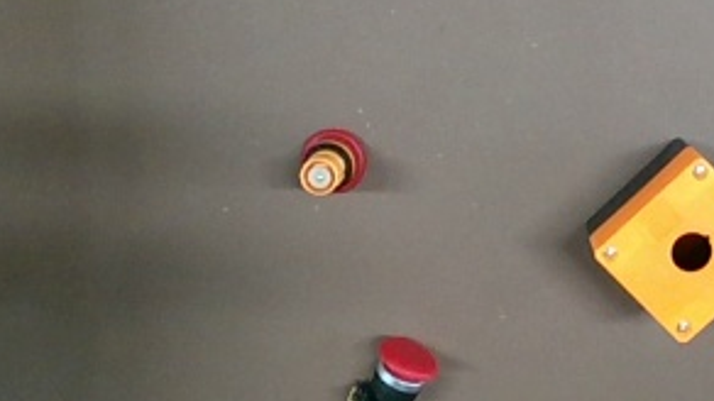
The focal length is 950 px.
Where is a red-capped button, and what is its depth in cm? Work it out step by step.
Pixel: (412, 360)
Edges: (380, 347), (437, 375)
Apparent size = √((437 − 380)² + (375 − 347)²) = 64 px
True size ≈ 3.7 cm
Distance from the camera = focal length × true size / apparent size = 950 × 3.7 / 64 = 54.9 cm
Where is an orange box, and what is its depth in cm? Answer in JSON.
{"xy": [678, 235], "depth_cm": 50.2}
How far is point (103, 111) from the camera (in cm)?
55.7
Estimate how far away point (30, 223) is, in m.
0.569
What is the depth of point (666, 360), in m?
0.577
